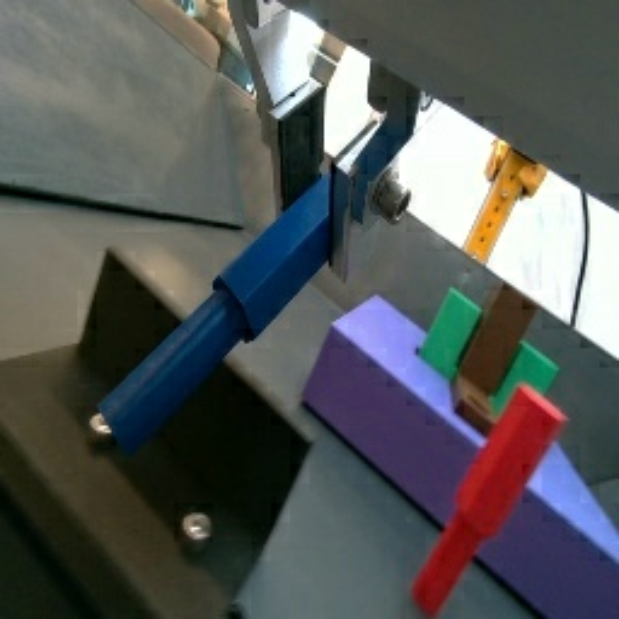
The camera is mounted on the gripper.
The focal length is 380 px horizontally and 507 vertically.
is the spot at (441, 450) closer than 200 mm to the camera
Write 1 for yes and 0 for no. 0
How far away from the viewer does the spot at (18, 499) sit (millimeters)? Leave out the unit. 124
What's the distance from my viewpoint to the spot at (608, 354) (millimeters)? Leave out the unit. 487
How far is the spot at (49, 426) from where the picture was taken (millimeters)? Leave out the unit. 145
